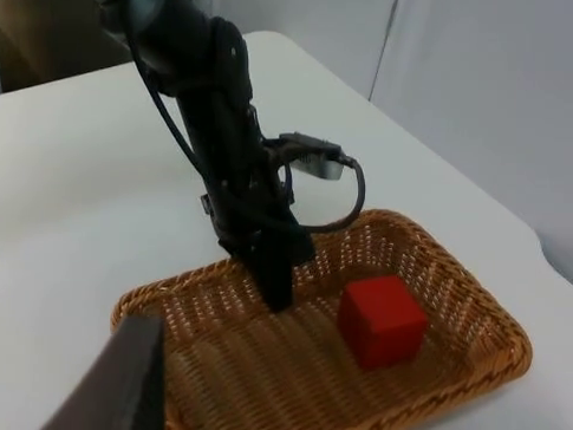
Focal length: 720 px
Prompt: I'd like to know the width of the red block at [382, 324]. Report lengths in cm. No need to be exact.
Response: I'd say 7 cm.

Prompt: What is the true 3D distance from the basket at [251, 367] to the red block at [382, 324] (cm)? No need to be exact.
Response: Approximately 11 cm.

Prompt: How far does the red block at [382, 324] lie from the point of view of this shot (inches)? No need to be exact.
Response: 23 in from the camera.

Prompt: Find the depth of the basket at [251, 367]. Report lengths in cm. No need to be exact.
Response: 61 cm, roughly.

